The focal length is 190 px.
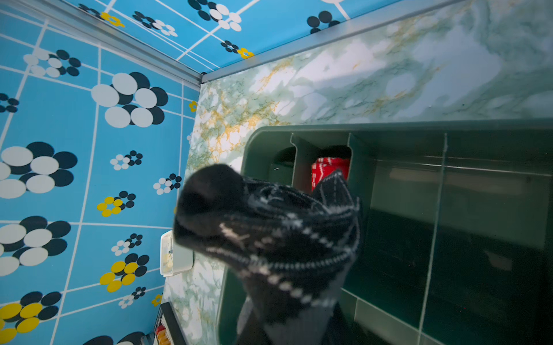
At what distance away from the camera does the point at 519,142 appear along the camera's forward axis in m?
0.110

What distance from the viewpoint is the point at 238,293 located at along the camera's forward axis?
0.764ft

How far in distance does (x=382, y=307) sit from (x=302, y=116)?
0.752 feet

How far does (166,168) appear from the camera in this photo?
22.21 inches

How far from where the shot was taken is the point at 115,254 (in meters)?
0.500

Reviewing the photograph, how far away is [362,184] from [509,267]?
116 millimetres

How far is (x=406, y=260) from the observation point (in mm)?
181

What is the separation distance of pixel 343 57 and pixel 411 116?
118 millimetres

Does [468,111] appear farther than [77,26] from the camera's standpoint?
No

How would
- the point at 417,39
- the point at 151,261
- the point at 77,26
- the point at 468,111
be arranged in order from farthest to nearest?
the point at 151,261 > the point at 77,26 > the point at 417,39 > the point at 468,111

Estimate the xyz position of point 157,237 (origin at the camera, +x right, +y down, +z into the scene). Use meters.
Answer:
(-0.396, 0.192, 0.568)

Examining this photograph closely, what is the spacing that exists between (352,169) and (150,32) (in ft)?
1.710

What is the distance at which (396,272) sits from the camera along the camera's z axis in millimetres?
184

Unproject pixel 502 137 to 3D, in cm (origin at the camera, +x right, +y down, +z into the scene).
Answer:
(11.8, -1.6, 10.7)

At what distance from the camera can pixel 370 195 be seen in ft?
0.666

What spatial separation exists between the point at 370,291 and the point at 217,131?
1.327 feet

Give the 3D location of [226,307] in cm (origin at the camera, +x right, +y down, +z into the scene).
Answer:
(-7.5, 15.2, 22.4)

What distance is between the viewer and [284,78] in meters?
0.320

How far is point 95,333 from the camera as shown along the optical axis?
0.489 meters

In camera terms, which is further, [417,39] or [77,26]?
[77,26]

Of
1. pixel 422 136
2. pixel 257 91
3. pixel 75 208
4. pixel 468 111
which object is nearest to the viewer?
pixel 422 136

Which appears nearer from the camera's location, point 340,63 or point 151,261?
point 340,63

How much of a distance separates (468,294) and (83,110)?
2.292ft
